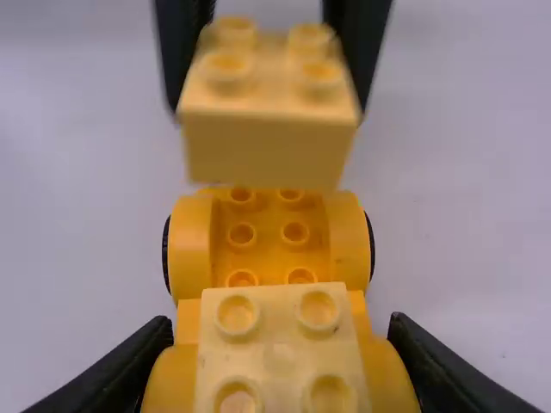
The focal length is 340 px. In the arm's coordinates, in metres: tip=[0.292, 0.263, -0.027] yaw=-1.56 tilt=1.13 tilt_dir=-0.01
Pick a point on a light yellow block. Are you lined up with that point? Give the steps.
Light yellow block: pixel (277, 345)
Spot straight below the gripper: (279, 334)
Gap right in the picture ~ -0.001 m
Gap up in the picture ~ -0.012 m
Picture right, in the arm's axes = (cos(yaw), sin(yaw)) = (cos(-1.56), sin(-1.56)) = (0.011, -1.000)
Picture up, in the arm's axes = (-sin(yaw), cos(yaw)) = (1.000, 0.011)
Move = gap right * picture right + gap up * picture up = -0.001 * (0.011, -1.000) + (-0.012) * (1.000, 0.011) = (-0.012, 0.001) m
New position = tip + move = (0.292, 0.263) + (-0.012, 0.001) = (0.280, 0.264) m
Distance to move = sqrt((-0.012)**2 + 0.001**2) = 0.012 m
Lined up (within 0.02 m)? 0.012 < 0.02, so yes
